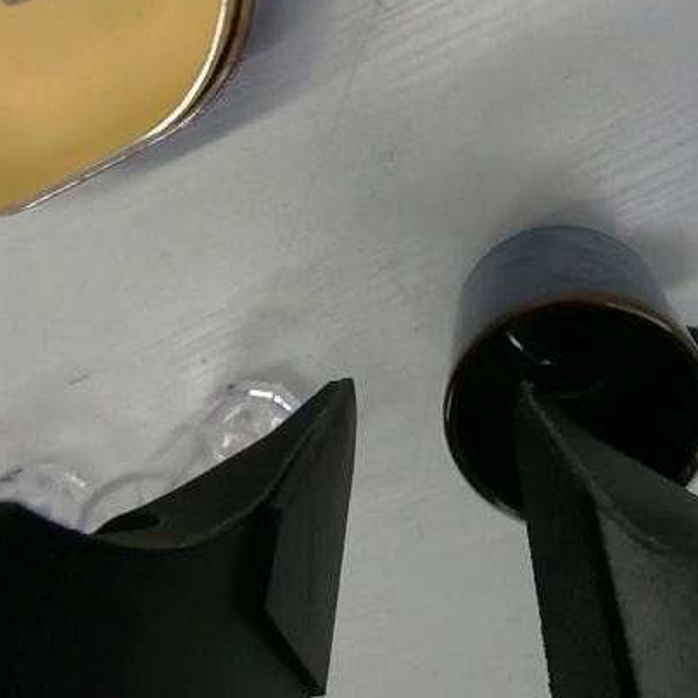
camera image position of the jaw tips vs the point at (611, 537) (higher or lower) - higher
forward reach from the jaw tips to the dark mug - 0.5 inches
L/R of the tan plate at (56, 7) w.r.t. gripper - left
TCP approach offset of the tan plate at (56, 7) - 4.3 inches
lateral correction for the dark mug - right
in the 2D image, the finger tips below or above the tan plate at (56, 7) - below
